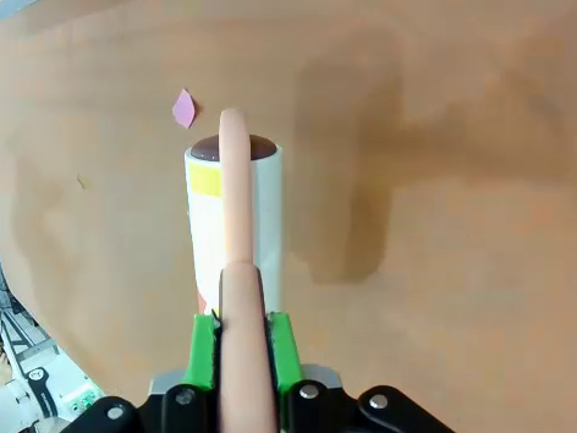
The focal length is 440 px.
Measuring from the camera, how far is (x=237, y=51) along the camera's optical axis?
0.266 metres

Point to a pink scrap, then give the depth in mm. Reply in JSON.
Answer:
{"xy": [183, 109], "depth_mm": 309}

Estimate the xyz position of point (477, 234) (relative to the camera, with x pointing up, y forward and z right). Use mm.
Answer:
(-8, 201, 91)

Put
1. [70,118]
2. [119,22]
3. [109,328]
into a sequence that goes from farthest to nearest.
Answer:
[109,328] → [70,118] → [119,22]

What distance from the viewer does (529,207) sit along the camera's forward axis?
0.181 meters

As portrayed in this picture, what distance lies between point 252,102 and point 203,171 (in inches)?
4.51

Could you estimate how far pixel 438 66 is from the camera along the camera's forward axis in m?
0.190

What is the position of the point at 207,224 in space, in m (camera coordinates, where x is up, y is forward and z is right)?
(-0.003, 0.174, -0.032)

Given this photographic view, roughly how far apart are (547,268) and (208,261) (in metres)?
0.153

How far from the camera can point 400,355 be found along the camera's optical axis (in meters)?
0.248

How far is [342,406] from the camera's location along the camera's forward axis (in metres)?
0.107

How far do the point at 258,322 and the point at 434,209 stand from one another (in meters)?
0.115

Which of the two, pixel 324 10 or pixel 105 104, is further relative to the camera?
pixel 105 104

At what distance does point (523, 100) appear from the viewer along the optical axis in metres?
0.170

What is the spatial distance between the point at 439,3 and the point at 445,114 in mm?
52

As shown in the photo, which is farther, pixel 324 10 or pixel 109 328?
pixel 109 328

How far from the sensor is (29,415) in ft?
2.620

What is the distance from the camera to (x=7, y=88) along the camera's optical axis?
0.556 metres
